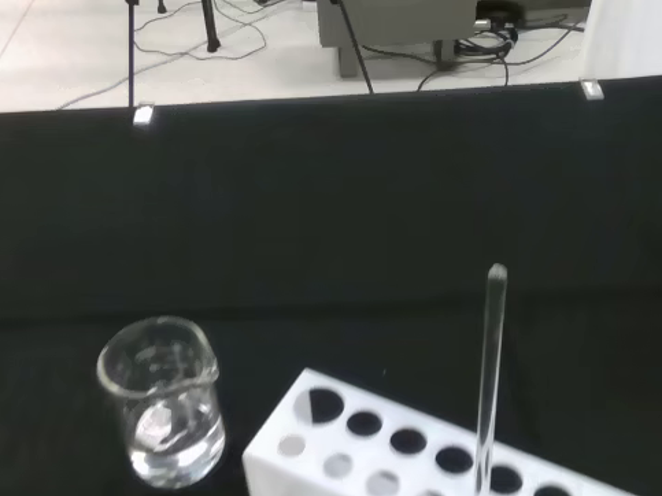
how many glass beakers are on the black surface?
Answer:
there is one glass beaker.
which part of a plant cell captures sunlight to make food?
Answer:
the chloroplast
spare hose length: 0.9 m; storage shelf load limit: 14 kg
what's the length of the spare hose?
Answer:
the spare hose is 0.9 m long.
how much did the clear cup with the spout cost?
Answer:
can't tell from the photo
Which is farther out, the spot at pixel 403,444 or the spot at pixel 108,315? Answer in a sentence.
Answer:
As for the spot at pixel 403,444 and the spot at pixel 108,315, the farther away is the spot at pixel 108,315.
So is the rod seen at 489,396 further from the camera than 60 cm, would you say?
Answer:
No
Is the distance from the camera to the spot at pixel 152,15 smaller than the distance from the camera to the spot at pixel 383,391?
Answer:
No
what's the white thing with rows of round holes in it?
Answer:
a test tube rack
